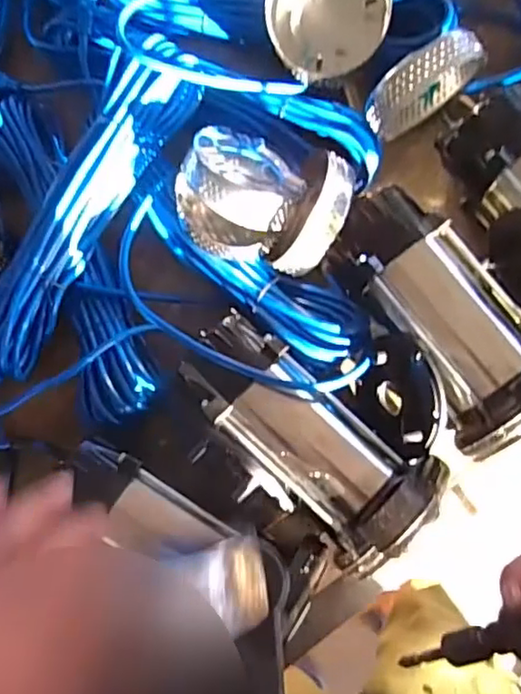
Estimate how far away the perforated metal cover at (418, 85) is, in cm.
53.7
